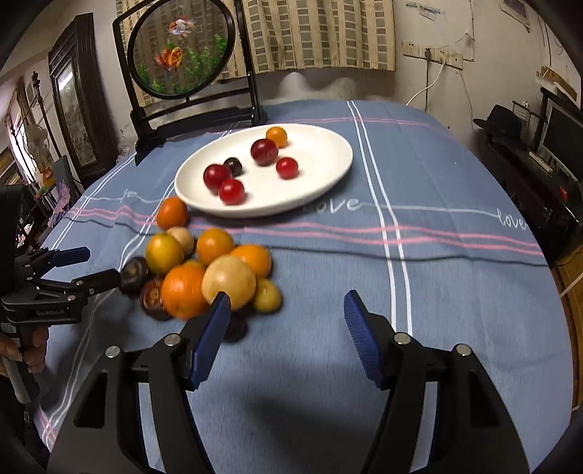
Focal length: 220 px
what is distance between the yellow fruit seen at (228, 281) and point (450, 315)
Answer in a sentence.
The distance is about 0.171 m.
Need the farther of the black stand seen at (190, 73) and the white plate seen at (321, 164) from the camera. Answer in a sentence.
The black stand is further.
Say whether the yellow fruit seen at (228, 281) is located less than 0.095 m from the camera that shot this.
no
